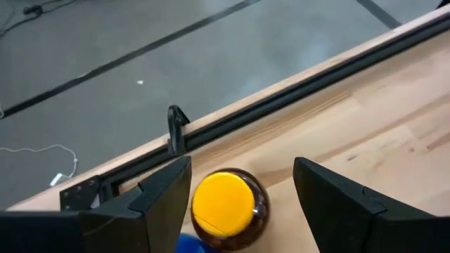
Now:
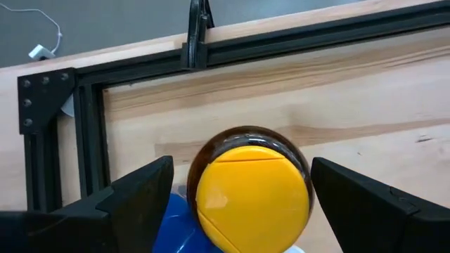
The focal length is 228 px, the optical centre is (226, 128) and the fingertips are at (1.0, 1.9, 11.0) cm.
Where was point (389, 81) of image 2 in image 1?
[312, 126]
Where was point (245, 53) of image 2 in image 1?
[211, 134]
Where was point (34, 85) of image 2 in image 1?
[71, 194]
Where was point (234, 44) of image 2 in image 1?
[202, 130]
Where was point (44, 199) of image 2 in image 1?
out of view
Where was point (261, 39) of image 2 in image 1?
[219, 122]
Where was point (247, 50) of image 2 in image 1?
[212, 132]
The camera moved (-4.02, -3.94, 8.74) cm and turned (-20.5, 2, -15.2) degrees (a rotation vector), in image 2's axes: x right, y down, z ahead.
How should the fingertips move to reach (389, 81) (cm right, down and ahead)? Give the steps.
In image 1: (312, 126)
Lens distortion: small
Corrected for the turn = (312, 126) rotated by (20.5, -2, 15.2) degrees = (316, 66)
Disparity in x = 316 - 389 = -73 px
Pixels from centre = 316 - 226 = 90 px
Depth = (focal length · move right - pixels from centre · move ahead) / disparity = (228 · (-4.02) - 90 · 8.74) / (-73) = (-916.56 - 786.6) / (-73) = -1703.16 / (-73) = 23.3 cm
Right of the camera = (x - centre x) · depth / focal length = (389 - 226) · 23.3 / 228 = 16.7 cm
Down from the camera = (y - centre y) · depth / focal length = (81 - 128) · 23.3 / 228 = -4.8 cm
Offset = (right, down, depth) - fingertips = (16.7, -4.8, 23.3) - (1.0, 1.9, 11.0) = (15.7, -6.7, 12.3) cm
Would the fingertips close on that exact spot? no
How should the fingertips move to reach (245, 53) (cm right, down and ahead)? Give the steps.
In image 1: (211, 134)
Lens distortion: small
Corrected for the turn = (211, 134) rotated by (20.5, -2, 15.2) degrees = (212, 45)
Disparity in x = 212 - 245 = -33 px
Pixels from centre = 212 - 226 = -14 px
Depth = (focal length · move right - pixels from centre · move ahead) / disparity = (228 · (-4.02) - (-14) · 8.74) / (-33) = (-916.56 - (-122.36)) / (-33) = -794.2 / (-33) = 24.1 cm
Right of the camera = (x - centre x) · depth / focal length = (245 - 226) · 24.1 / 228 = 2.0 cm
Down from the camera = (y - centre y) · depth / focal length = (53 - 128) · 24.1 / 228 = -7.9 cm
Offset = (right, down, depth) - fingertips = (2.0, -7.9, 24.1) - (1.0, 1.9, 11.0) = (1.0, -9.8, 13.1) cm
Would the fingertips close on that exact spot? no
